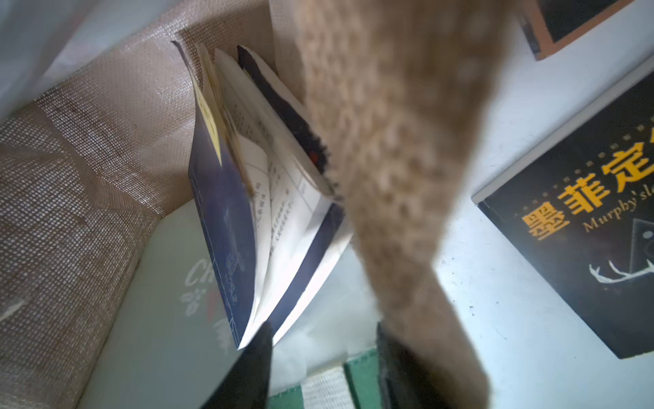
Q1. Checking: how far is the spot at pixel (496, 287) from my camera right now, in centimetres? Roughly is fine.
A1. 24 cm

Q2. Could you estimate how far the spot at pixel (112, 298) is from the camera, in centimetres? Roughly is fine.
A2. 18 cm

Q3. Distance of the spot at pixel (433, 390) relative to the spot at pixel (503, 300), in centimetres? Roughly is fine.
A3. 24 cm

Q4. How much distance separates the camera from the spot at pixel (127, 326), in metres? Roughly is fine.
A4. 0.18 m

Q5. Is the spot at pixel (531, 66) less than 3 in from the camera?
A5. no

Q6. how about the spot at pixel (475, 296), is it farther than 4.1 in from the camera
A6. yes

